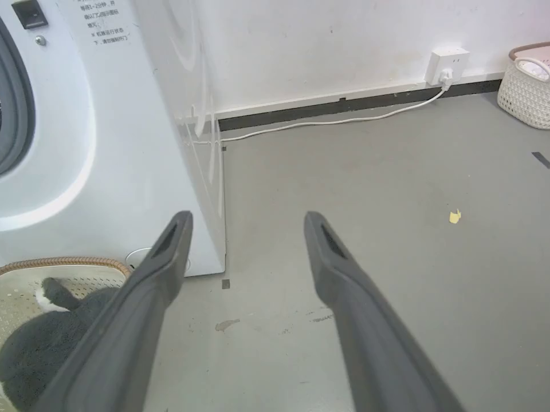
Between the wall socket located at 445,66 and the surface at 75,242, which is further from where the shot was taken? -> wall socket located at 445,66
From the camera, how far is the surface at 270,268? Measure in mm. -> 575
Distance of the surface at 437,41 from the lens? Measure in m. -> 0.809
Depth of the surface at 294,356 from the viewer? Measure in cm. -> 46.6
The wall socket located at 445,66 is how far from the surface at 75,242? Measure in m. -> 1.014
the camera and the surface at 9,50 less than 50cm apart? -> Yes
